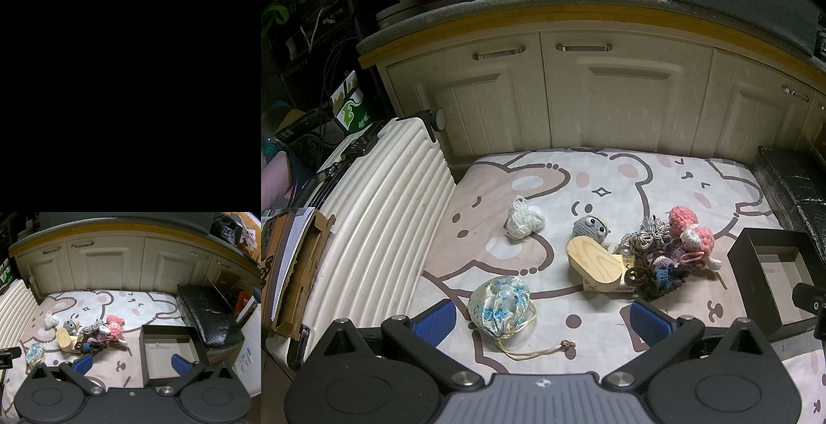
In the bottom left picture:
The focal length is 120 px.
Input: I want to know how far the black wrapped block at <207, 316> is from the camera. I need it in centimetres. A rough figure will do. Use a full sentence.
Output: The distance from the camera to the black wrapped block at <207, 316> is 41 centimetres.
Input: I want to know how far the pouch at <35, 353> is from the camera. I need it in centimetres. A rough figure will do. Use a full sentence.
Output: The distance from the camera to the pouch at <35, 353> is 30 centimetres.
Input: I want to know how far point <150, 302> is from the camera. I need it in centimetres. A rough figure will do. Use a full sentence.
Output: The distance from the camera to point <150, 302> is 56 centimetres.
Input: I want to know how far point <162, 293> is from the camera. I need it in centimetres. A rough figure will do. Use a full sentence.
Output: The distance from the camera to point <162, 293> is 61 centimetres.
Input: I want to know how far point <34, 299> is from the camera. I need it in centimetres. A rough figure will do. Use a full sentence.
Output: The distance from the camera to point <34, 299> is 48 centimetres.
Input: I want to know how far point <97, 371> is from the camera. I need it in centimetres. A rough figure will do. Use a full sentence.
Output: The distance from the camera to point <97, 371> is 32 centimetres.
